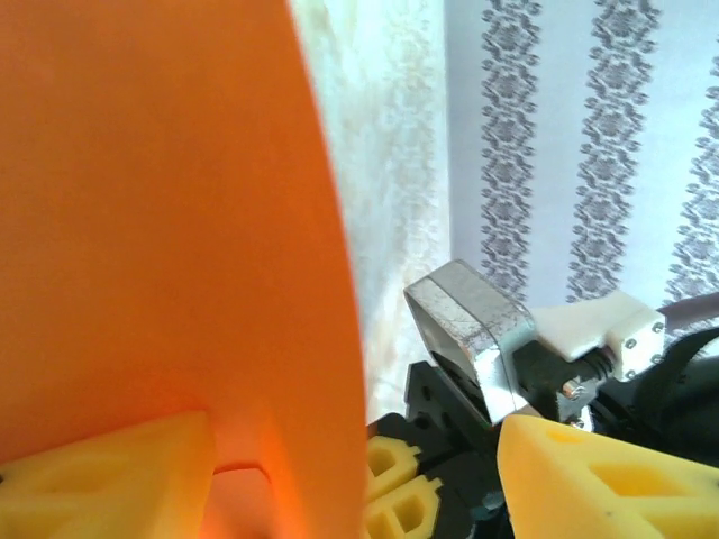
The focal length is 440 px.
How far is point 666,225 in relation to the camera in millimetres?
620

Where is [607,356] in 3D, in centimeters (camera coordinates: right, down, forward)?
(6.9, 2.2, 11.8)

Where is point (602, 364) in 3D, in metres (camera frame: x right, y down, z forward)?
(0.067, 0.024, 0.117)

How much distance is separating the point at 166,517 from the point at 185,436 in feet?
0.04

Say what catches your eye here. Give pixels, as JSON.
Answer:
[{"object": "paper", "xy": [169, 225]}]

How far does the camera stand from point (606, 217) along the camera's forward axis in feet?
2.09

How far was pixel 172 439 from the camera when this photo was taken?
3.05 inches

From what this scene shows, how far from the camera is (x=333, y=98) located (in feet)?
0.65

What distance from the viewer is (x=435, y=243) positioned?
485 millimetres

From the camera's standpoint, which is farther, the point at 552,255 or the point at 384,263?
the point at 552,255

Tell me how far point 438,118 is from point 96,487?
47.6cm

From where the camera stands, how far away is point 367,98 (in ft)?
0.80

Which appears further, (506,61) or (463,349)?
(506,61)

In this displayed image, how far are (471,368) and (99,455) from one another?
0.300 ft

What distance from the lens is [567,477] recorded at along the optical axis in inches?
2.59

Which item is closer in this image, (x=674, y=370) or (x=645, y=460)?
(x=645, y=460)

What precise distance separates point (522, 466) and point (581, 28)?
636mm

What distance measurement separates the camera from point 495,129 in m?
0.63
